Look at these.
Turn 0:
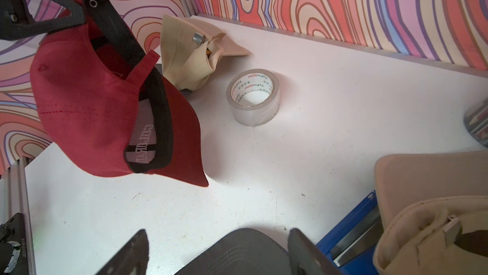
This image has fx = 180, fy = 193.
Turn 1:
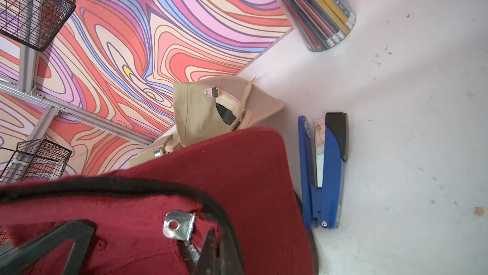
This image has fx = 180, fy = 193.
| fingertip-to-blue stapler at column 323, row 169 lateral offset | right: 5.4 inches |
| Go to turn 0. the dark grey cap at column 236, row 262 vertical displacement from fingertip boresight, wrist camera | down: 6.2 inches |
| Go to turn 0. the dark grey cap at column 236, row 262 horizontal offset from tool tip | right: 0.8 inches |
